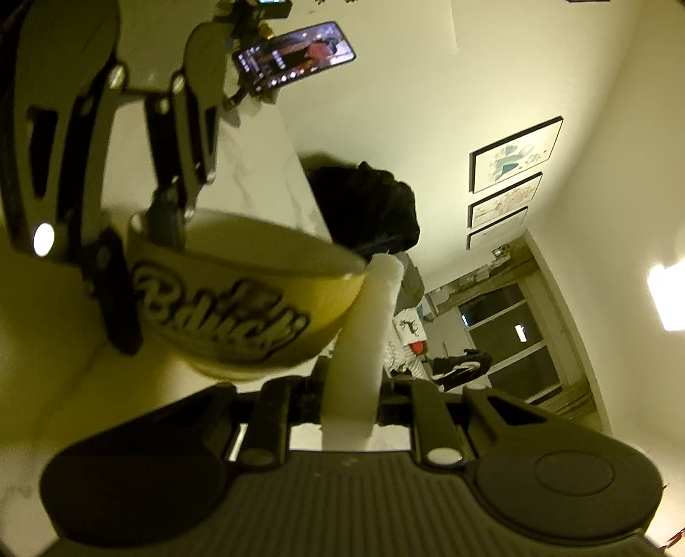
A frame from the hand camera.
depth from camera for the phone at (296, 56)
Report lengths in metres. 0.333 metres.
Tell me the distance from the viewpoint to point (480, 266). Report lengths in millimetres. 4832 millimetres.
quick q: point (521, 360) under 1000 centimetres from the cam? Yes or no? Yes.
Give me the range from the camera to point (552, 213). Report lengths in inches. 133.1 inches.
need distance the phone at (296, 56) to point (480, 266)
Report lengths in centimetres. 498.2 centimetres.
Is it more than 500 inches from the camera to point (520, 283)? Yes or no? No.
